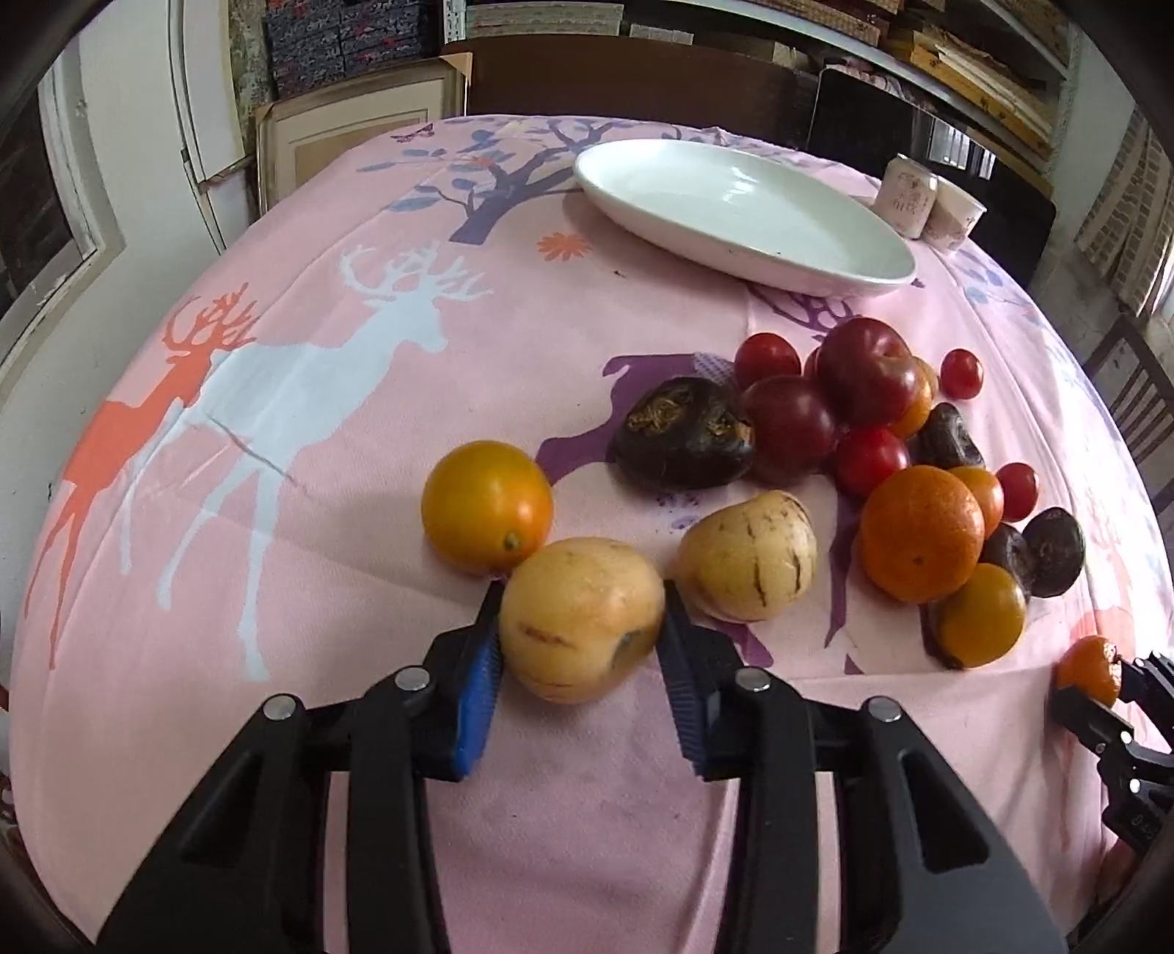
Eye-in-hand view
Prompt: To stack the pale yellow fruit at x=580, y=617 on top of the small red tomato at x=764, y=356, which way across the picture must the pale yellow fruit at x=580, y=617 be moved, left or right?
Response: Right.

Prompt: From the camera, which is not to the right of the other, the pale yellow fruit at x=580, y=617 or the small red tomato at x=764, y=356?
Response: The pale yellow fruit.

